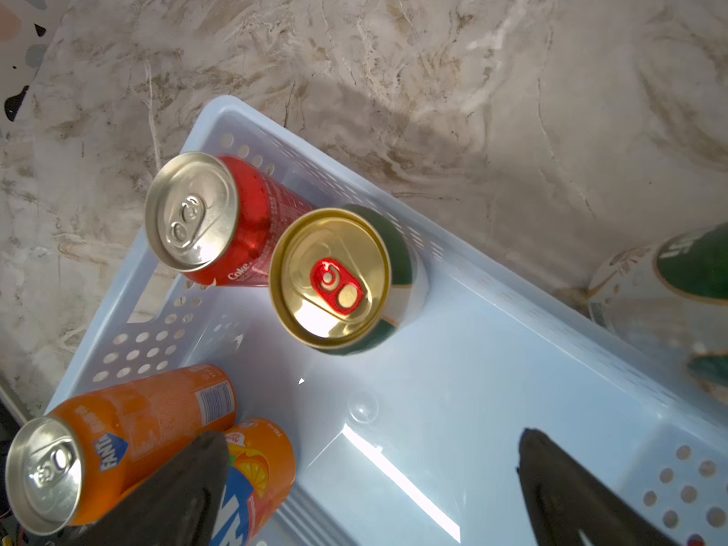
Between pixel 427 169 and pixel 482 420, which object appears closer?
pixel 482 420

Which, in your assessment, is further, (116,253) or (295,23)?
(116,253)

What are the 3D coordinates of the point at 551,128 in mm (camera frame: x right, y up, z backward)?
(132, 94, -210)

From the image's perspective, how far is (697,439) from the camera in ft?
0.51

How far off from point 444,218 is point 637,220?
122 millimetres

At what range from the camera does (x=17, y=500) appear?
0.550 feet

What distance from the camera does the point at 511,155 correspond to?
21.7cm

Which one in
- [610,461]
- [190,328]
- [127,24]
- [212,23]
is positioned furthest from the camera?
[127,24]

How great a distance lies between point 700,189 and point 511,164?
0.365 feet

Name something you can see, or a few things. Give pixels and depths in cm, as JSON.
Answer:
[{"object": "dark green can", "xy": [334, 278], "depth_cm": 12.6}]

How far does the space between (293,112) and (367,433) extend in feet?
0.84

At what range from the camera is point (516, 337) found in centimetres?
20.6

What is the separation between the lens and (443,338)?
22.0cm

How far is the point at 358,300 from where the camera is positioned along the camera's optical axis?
0.12 meters

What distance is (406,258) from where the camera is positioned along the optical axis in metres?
0.13

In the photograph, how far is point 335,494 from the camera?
0.774 feet

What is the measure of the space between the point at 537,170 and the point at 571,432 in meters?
0.16

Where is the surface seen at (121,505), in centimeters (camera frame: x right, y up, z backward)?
(-5.2, -4.7, -6.8)
